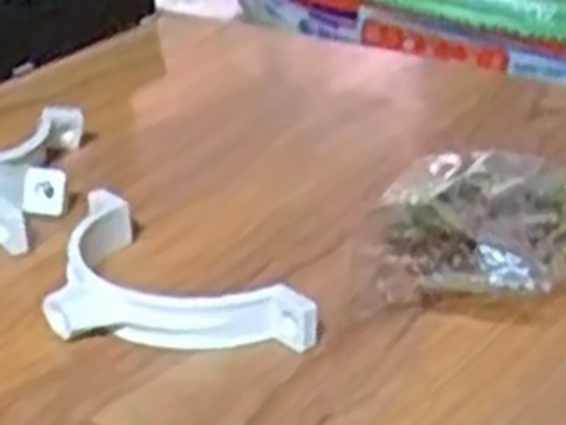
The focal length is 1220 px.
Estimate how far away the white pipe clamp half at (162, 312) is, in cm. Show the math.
Edge pixels: (74, 229), (310, 348)
Physical size ≈ 11.8 cm
Apparent size = √((310 − 74)² + (348 − 229)²) = 264 px
Distance from the camera = focal length × physical size ÷ apparent size = 1220 × 11.8 ÷ 264 = 54.5 cm
